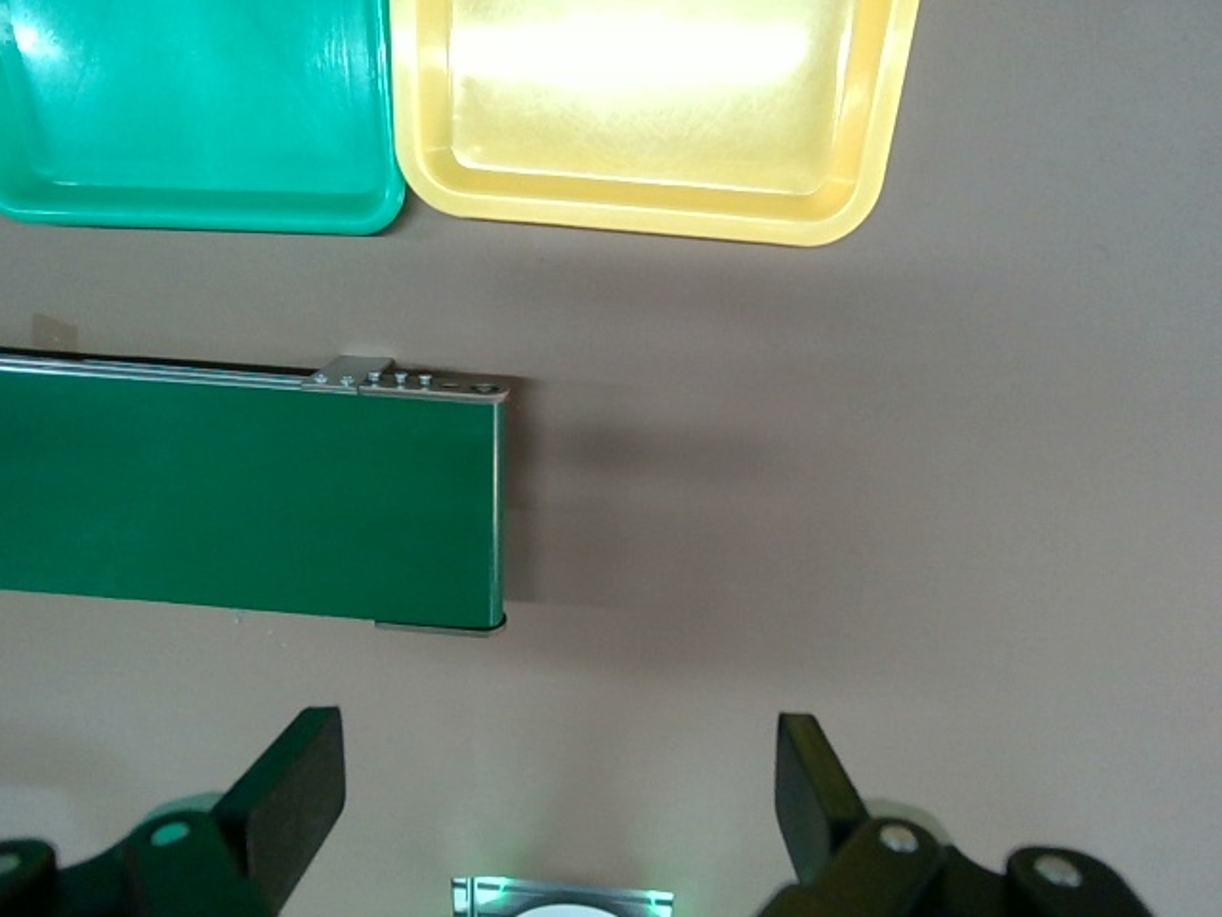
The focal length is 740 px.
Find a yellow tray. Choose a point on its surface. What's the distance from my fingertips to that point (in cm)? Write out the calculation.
Where the fingertips would meet: at (567, 730), depth ≈ 16.4 cm
Yellow tray: at (722, 119), depth ≈ 41.1 cm
Forward = object depth - fingertip depth = 41.1 - 16.4 = 24.7 cm
Right of the fingertips ≈ 7.1 cm
Down from the fingertips ≈ -25.1 cm
Total distance = sqrt(forward^2 + right^2 + down^2) = sqrt(24.7^2 + 7.1^2 + (-25.1)^2) = 35.9 cm
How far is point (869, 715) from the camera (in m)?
0.563
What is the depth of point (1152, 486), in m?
0.483
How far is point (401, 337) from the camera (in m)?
0.469
